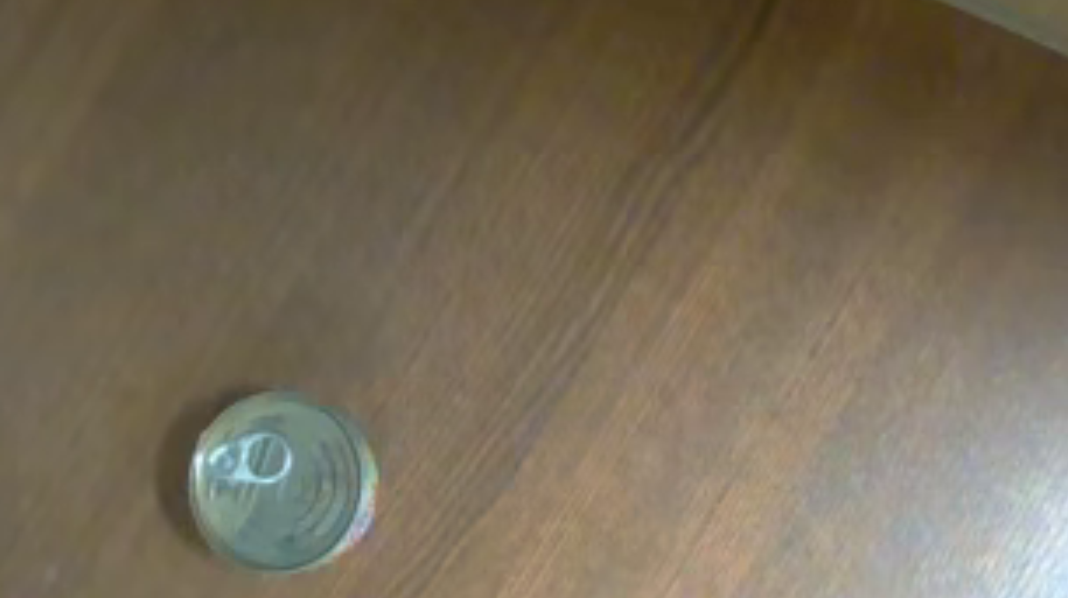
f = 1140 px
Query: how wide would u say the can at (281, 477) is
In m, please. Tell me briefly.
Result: About 0.079 meters across.
